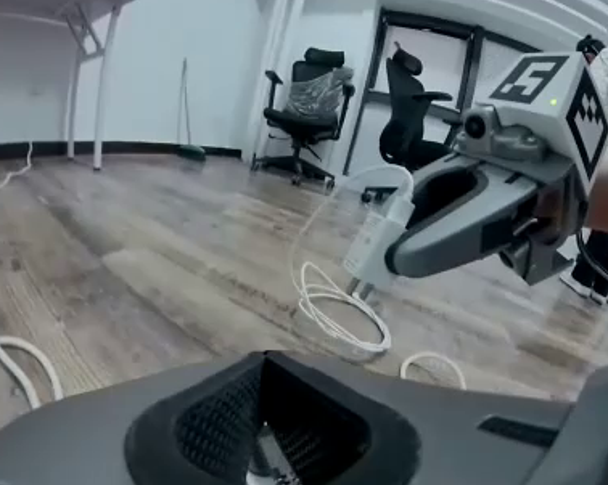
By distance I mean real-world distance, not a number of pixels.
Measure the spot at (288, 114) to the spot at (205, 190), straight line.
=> ~95.8 centimetres
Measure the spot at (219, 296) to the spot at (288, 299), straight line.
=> ~11.8 centimetres
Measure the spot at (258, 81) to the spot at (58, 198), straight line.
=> ~210.0 centimetres
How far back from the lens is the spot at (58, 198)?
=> ~47.9 centimetres
